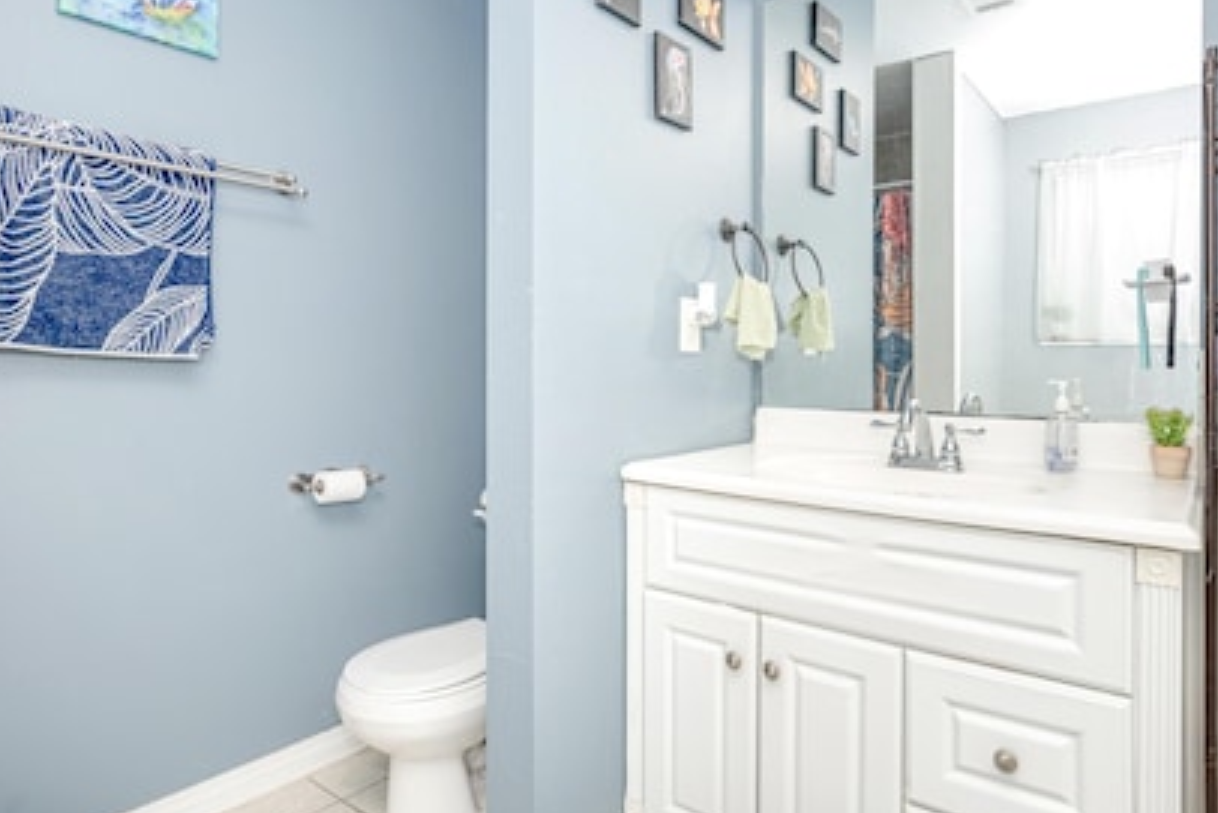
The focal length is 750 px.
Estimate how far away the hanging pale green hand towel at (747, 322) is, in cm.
176.3
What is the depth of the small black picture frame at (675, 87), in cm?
164.6
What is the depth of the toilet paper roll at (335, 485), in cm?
201.8
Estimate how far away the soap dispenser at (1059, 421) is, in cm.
151.1
